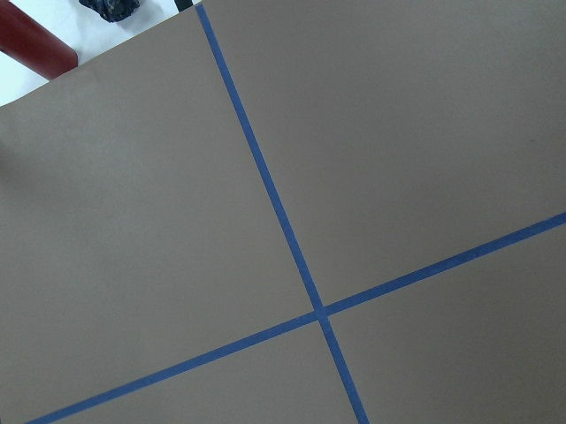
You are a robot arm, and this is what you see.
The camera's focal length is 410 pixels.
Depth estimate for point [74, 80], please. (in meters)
I'd say 0.522m.

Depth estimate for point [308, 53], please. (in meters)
I'd say 0.463m.

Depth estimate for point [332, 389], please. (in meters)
I'd say 0.407m.

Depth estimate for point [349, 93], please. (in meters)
I'd say 0.446m.

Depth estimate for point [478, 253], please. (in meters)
I'd say 0.399m.

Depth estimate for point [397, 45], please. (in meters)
I'd say 0.443m.

